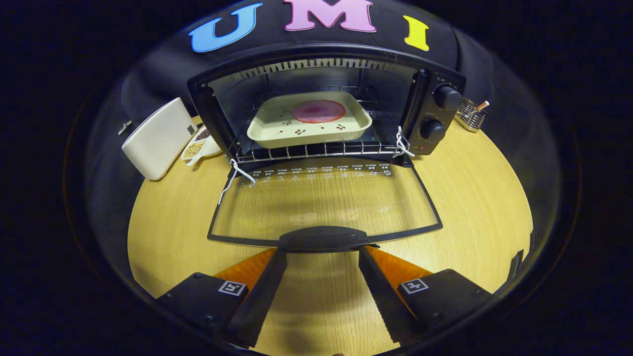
- sensor-to-point at (357, 301) distance: 5.1 inches
- the black toaster oven @ (435, 99) distance to camera: 5.1 inches
- measured depth of the point at (312, 301): 5.2 inches
- the point at (392, 144) depth estimate: 7.7 inches
